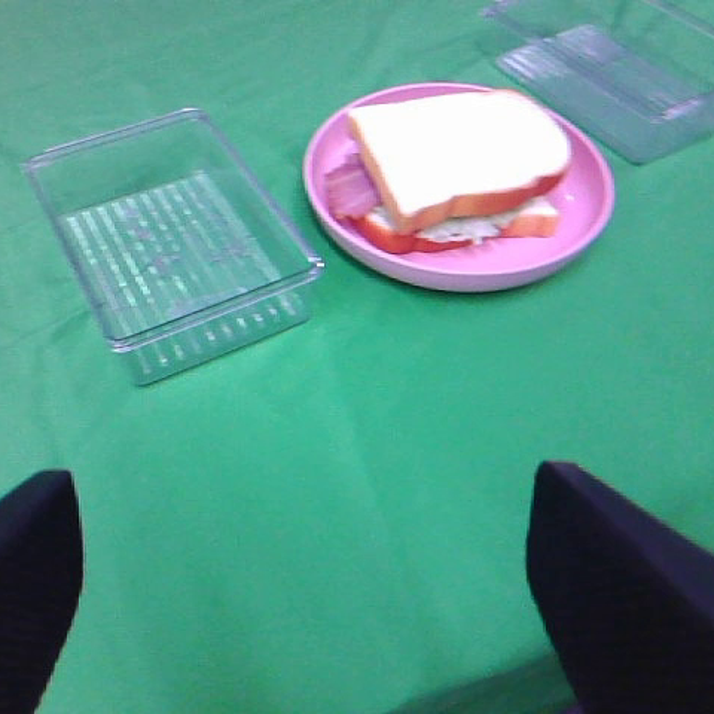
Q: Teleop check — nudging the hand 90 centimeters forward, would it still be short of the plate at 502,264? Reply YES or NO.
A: NO.
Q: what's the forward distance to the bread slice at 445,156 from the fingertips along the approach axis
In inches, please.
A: 15.6 inches.
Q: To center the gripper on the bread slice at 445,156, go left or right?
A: Right.
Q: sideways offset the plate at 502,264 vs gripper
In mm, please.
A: 139 millimeters to the right.
